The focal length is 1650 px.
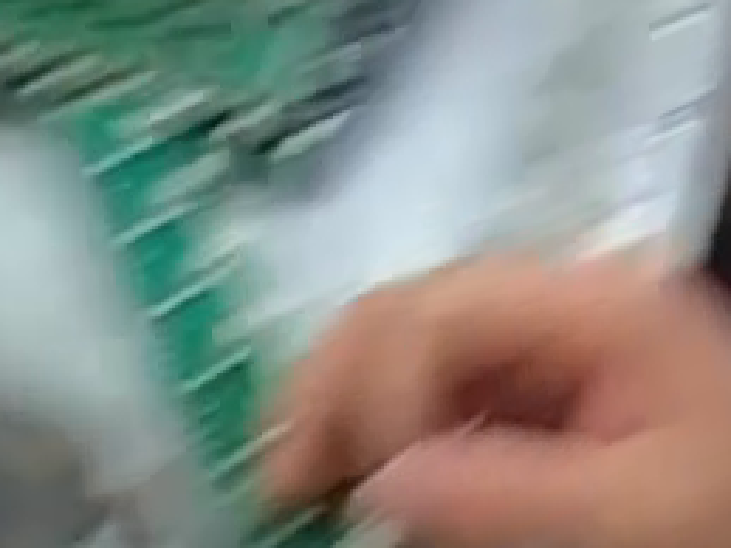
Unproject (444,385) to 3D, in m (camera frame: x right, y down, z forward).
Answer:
(0.016, 0.022, 0.328)

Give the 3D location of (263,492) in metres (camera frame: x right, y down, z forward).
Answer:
(-0.021, 0.045, 0.337)

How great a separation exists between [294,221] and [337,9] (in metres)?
0.064

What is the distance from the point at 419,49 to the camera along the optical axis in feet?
1.584

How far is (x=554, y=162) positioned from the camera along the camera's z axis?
45.8cm

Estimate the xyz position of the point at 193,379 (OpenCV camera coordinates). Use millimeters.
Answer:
(-36, 22, 351)

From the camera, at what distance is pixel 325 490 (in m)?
0.337

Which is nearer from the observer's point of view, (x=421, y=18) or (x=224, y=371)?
(x=224, y=371)

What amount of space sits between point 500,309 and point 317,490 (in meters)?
0.053

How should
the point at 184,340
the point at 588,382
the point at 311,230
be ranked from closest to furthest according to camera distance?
the point at 588,382 → the point at 184,340 → the point at 311,230

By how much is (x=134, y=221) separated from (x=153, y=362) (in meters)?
0.034

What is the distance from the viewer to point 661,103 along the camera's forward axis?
478 millimetres

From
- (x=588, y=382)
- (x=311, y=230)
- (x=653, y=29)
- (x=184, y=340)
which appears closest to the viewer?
(x=588, y=382)

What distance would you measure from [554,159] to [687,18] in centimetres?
8.2

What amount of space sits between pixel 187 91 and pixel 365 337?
15.6 cm

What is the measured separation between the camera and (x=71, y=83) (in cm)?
47.3

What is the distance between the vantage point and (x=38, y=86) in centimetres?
47.4

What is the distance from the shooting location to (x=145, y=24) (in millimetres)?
465

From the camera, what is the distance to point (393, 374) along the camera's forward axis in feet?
1.084

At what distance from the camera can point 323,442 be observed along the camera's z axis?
0.337 meters

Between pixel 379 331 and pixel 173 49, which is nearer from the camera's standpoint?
pixel 379 331

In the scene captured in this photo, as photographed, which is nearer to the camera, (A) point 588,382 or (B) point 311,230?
(A) point 588,382

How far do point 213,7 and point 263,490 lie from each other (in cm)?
16.9
